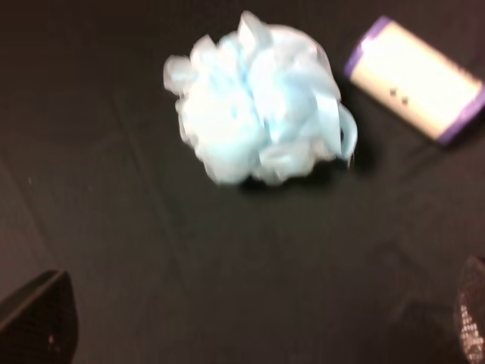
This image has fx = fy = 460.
Measured across, the pouf near 259,112 comes to 13.8 cm.
The 3D distance between the pouf near 259,112 and the bottle near 415,78 comes to 14.5 cm.
